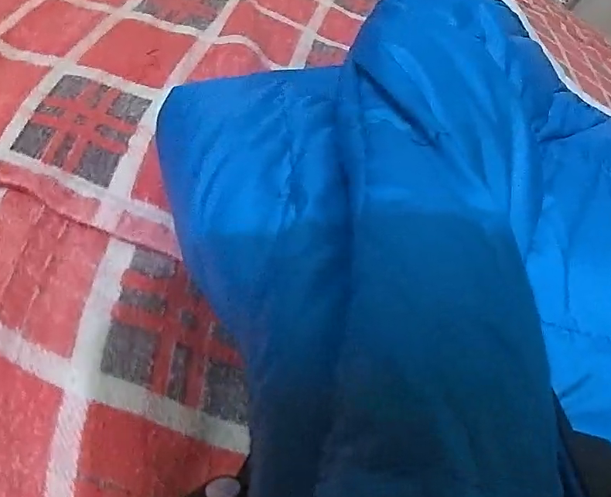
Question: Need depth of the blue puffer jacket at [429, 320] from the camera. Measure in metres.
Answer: 0.083 m

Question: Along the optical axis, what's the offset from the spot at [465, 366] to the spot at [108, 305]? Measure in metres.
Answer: 0.038 m

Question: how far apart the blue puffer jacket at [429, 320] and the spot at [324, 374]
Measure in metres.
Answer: 0.022 m

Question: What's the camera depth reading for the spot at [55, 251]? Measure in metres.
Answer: 0.119 m

